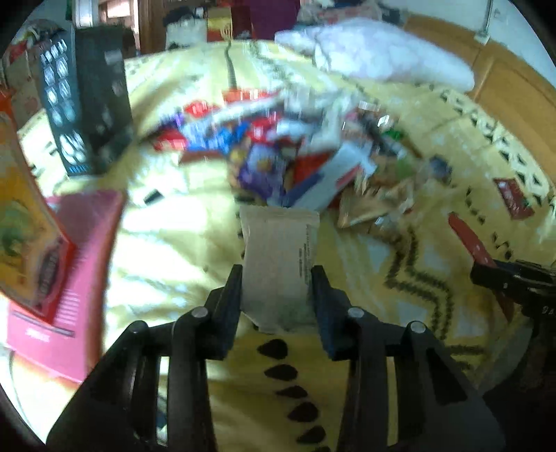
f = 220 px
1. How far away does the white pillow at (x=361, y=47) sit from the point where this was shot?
It's about 52 centimetres away.
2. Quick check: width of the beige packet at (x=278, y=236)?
That'd be about 4 centimetres.
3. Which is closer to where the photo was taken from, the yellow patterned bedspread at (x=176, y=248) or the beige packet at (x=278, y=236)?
That would be the beige packet.
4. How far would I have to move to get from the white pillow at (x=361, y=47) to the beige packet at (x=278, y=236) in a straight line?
Best guess: 79 centimetres.
